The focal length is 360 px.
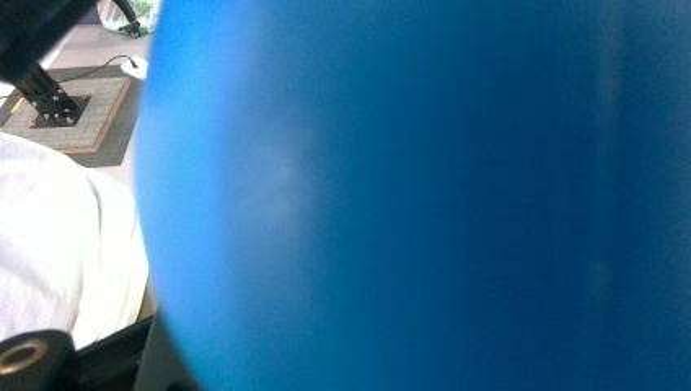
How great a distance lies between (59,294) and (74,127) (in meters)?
1.186

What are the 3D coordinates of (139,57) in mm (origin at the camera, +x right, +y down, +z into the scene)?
(-843, -564, 1443)

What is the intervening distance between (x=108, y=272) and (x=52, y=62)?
156.9 centimetres

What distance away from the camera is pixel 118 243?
0.366 meters

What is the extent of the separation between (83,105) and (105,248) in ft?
4.069

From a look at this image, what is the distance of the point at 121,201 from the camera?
39.3 centimetres

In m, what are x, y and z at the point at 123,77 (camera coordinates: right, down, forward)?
(-0.873, -0.464, 1.384)

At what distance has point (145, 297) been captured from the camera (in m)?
0.376

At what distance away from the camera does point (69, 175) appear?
1.188 ft

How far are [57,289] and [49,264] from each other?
0.023m

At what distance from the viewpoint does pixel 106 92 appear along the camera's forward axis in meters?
1.332

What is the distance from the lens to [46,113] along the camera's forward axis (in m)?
1.223

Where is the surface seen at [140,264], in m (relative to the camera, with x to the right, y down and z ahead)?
(-0.222, 0.076, 0.384)

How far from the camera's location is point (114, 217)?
37.4 cm

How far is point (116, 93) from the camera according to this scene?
1.330 meters

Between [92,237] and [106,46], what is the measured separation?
1.546m

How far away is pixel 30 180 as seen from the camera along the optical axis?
336 millimetres

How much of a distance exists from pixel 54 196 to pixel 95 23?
171.2 centimetres
